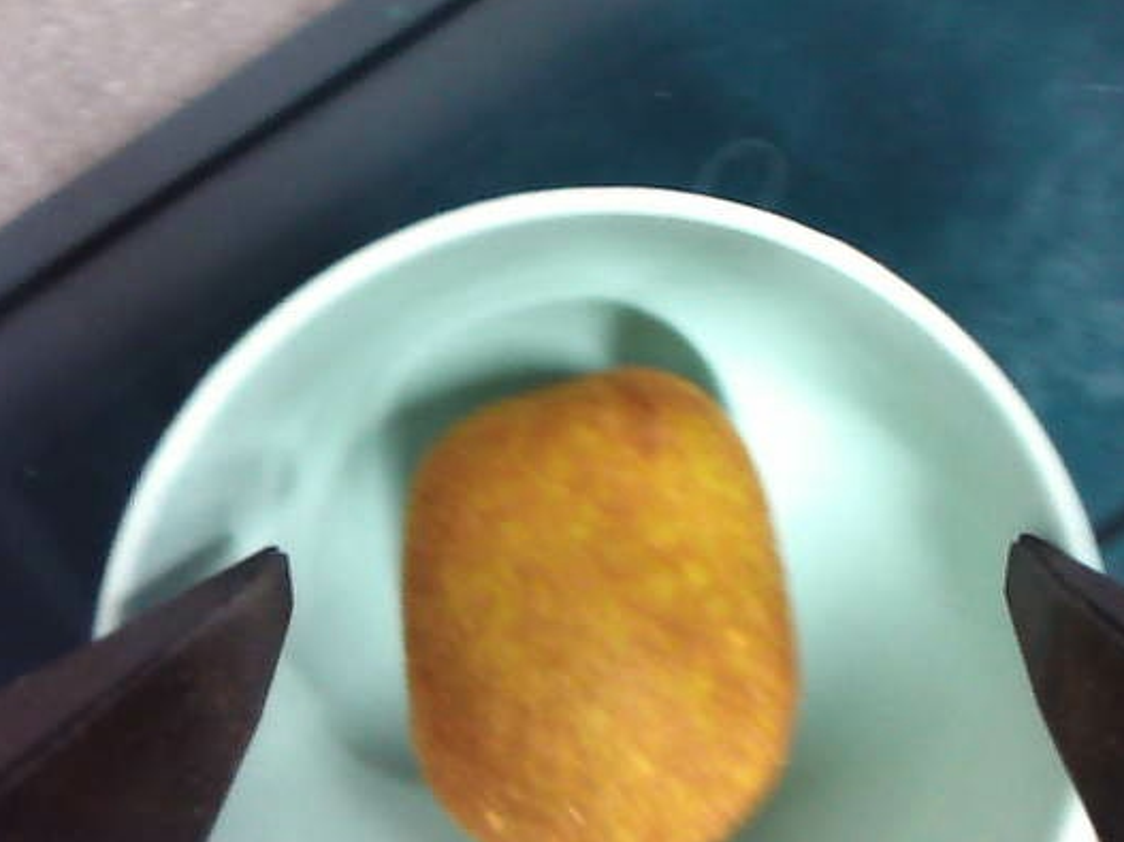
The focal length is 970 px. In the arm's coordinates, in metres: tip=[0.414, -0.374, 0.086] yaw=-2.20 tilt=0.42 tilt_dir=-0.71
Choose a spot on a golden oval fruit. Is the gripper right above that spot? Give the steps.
Golden oval fruit: at (598, 602)
Where the gripper would land: (661, 564)
Gap right in the image ≈ -0.008 m
Gap up in the image ≈ -0.004 m
Image right, in the arm's axes = (cos(yaw), sin(yaw)) = (cos(-2.20), sin(-2.20)) = (-0.589, -0.808)
Image up, in the arm's axes = (-sin(yaw), cos(yaw)) = (0.808, -0.589)
Move = gap right × image right + gap up × image up = -0.008 × (-0.589, -0.808) + (-0.004) × (0.808, -0.589) = (0.001, 0.009) m
New position = tip + move = (0.414, -0.374) + (0.001, 0.009) = (0.415, -0.365) m
Length of the move = √(0.001² + 0.009²) = 0.009 m
Lined up (within 0.02 m)? 0.009 < 0.02, so yes
